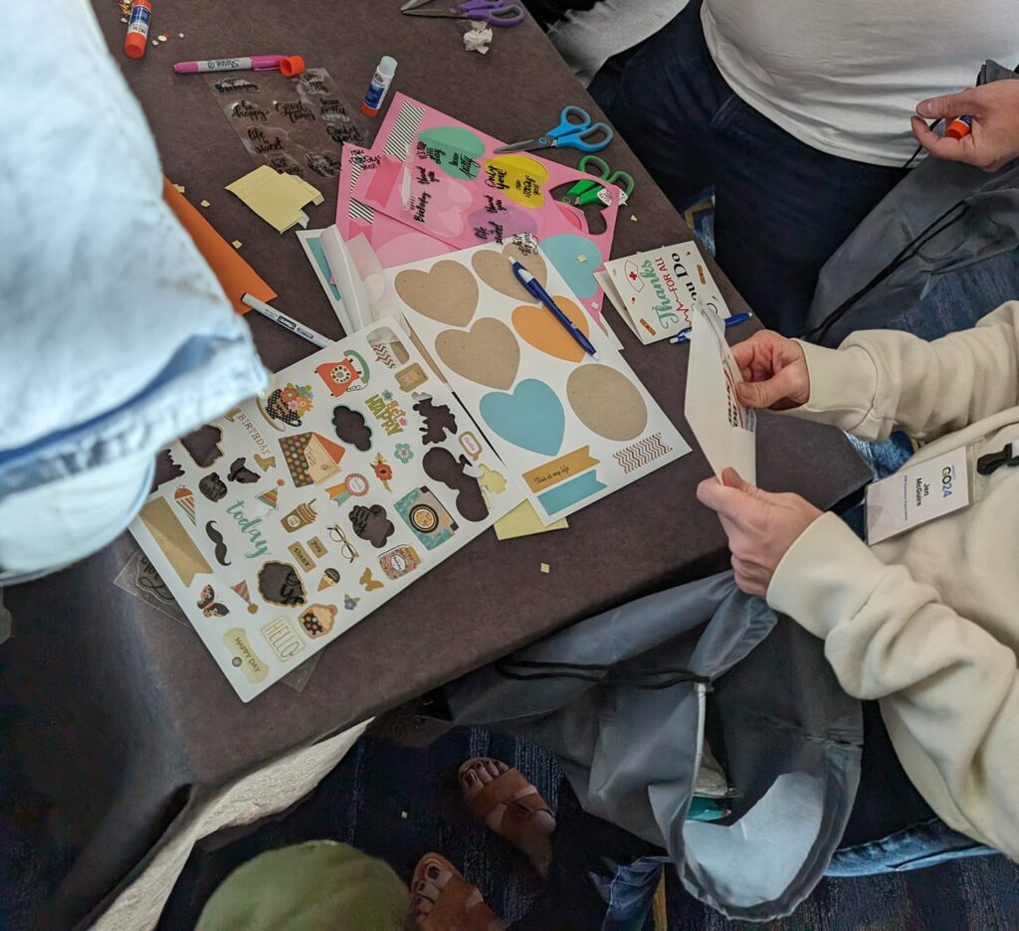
**Would you mind estimating how wide the gray drawstring bag at pixel (x=663, y=725) is in centimetres? A rough figure will do. Don't use digits.**
Thirty centimetres.

**Which would the camera see as farther away: the pink marker at pixel (x=246, y=65) or the black cord at pixel (x=593, y=673)?**
The pink marker.

**How long would the pink marker at pixel (x=246, y=65) be if I held it up to a ruler in centimetres? A rough figure will do. Don't use digits.**
Thirteen centimetres.

**How far would I have to move to get from the black cord at pixel (x=593, y=673) to the pink marker at pixel (x=246, y=65) in a straight line in centimetres? A rough figure will do. Don't use digits.**
Seventy centimetres.

